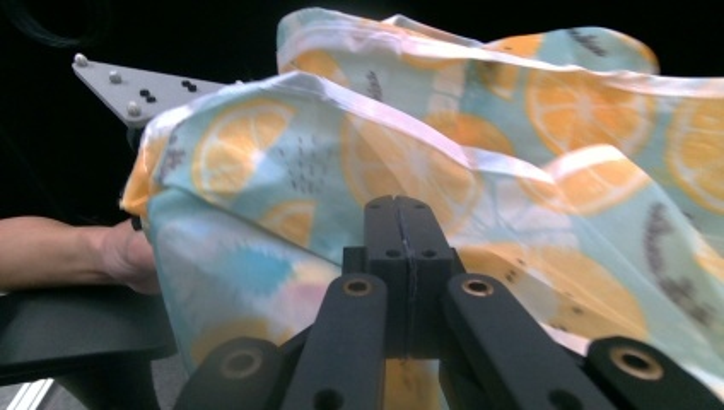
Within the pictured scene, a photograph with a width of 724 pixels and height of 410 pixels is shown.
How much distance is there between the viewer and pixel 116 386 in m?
0.343

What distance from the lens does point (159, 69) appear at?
1080 mm

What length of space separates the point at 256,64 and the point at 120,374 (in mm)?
942

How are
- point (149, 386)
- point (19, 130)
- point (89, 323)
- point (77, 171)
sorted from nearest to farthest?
point (89, 323) → point (149, 386) → point (19, 130) → point (77, 171)

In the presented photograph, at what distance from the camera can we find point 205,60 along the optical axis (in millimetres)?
1070

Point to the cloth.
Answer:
(528, 180)

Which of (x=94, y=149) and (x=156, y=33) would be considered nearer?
(x=156, y=33)

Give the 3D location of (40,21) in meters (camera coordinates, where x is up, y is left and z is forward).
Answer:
(0.476, 0.835, 0.960)

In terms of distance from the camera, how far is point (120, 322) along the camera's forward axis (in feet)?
1.013

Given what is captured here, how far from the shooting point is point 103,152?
121.5 cm

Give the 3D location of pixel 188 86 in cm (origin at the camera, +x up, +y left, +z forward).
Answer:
(6.6, 9.7, 20.7)

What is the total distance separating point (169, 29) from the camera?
3.342ft

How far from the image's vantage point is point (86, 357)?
0.944 feet

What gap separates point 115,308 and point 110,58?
1.031 metres

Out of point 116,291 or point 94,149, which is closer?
point 116,291

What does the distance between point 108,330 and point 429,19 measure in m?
1.045

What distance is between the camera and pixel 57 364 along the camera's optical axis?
0.286 metres

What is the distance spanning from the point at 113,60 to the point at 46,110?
22.7 centimetres
